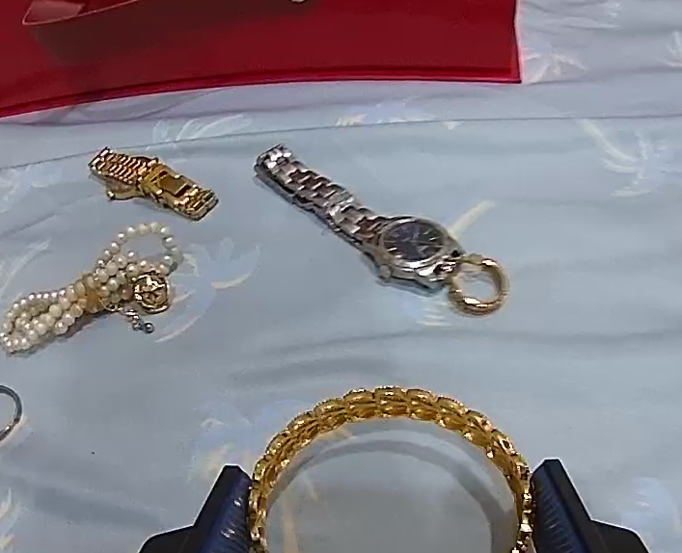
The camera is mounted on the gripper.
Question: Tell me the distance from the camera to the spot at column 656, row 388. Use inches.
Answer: 5.5

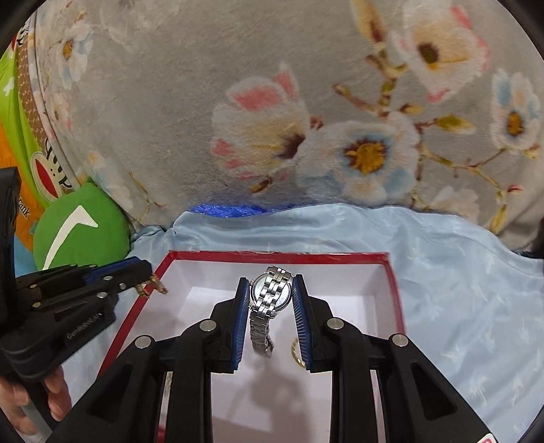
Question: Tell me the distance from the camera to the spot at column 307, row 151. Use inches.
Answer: 12.9

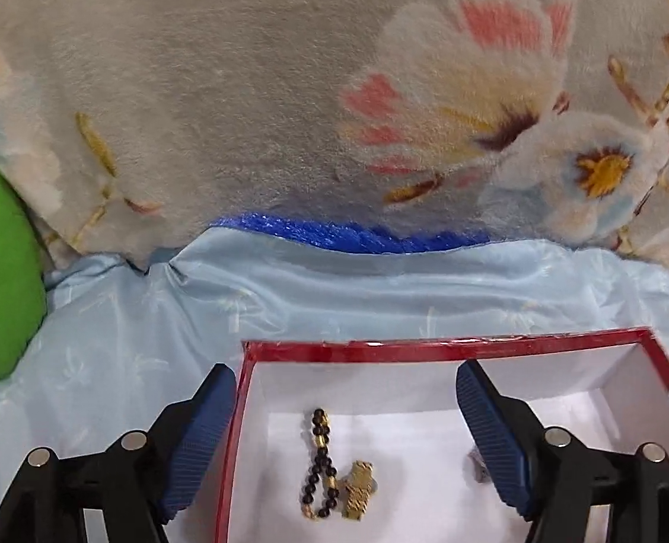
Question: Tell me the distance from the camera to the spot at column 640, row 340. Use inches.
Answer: 9.0

